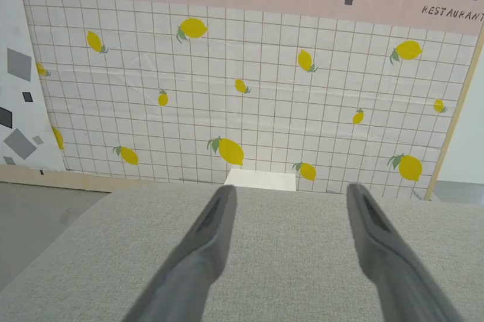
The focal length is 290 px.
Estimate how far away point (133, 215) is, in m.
0.372
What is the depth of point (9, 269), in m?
0.723
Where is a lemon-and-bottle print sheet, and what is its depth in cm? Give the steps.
Position in the image: (260, 71)
Edges: (42, 85), (463, 85)
Apparent size = 463 − 42 = 421 px
Physical size ≈ 125.0 cm
Depth = focal length × physical size ÷ apparent size = 290 × 125.0 ÷ 421 = 86.1 cm
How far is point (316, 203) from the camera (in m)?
0.415
